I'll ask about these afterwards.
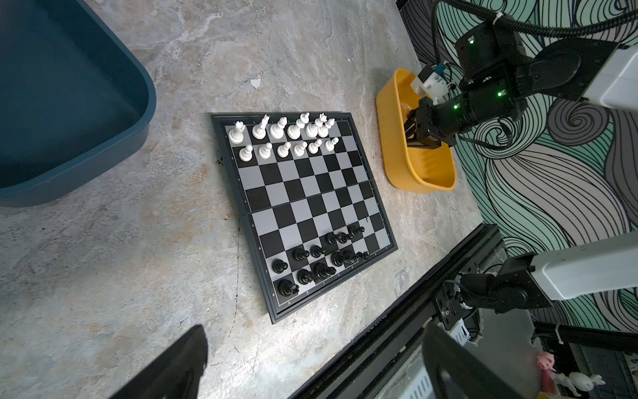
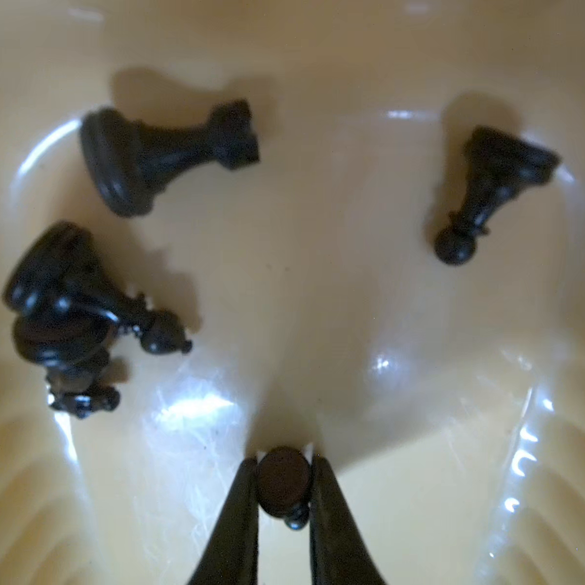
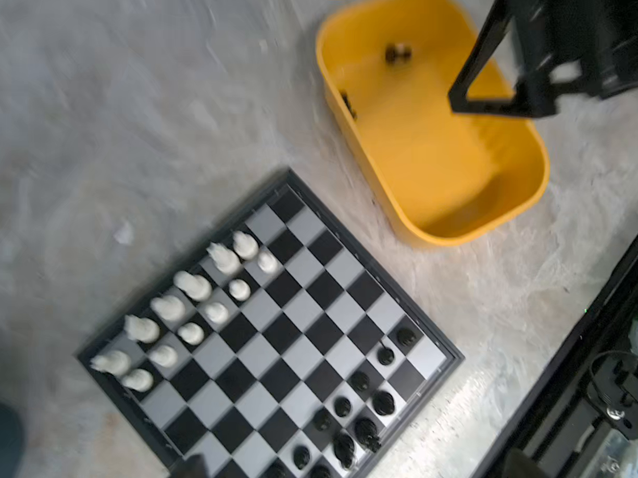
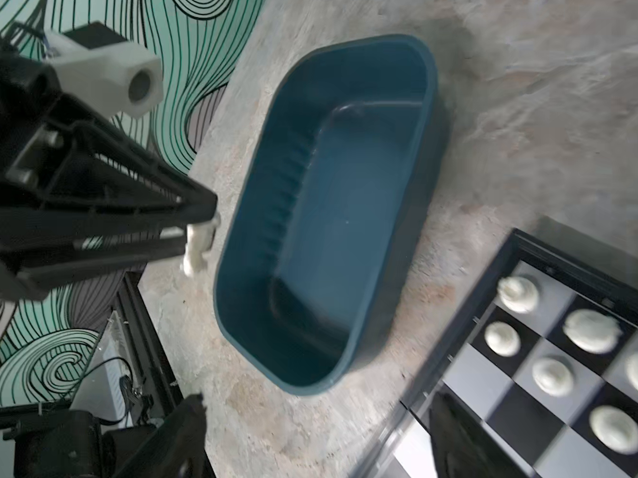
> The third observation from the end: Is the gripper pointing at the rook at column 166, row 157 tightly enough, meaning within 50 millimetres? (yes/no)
no
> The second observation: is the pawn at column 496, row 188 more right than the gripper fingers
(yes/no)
yes
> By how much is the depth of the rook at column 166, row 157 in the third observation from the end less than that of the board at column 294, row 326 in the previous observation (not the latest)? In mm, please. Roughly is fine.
268
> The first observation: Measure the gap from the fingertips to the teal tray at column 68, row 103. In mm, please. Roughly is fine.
314
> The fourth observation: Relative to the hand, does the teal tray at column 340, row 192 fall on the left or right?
right
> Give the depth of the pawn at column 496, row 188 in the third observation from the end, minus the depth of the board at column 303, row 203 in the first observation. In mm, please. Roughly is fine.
-255
